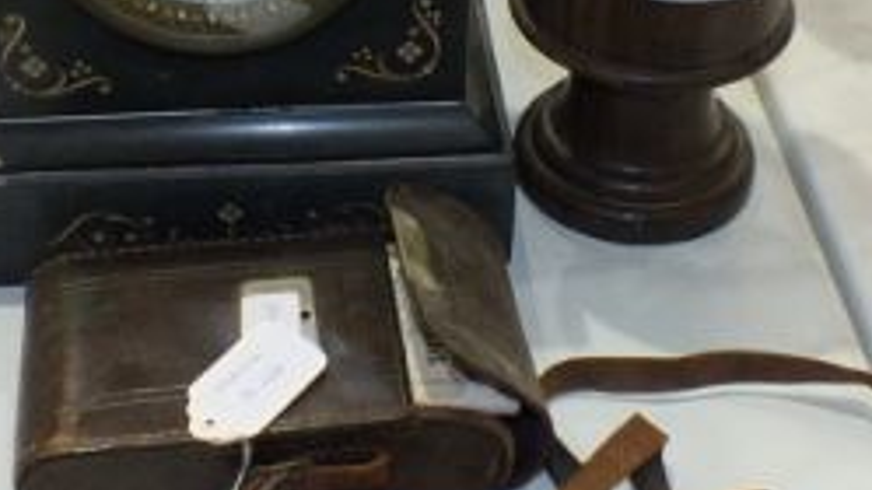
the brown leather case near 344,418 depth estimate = 0.827 m
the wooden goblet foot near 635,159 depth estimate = 0.952 m
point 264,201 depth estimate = 0.922 m
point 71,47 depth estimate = 0.905 m
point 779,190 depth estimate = 0.991 m
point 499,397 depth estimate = 0.838 m
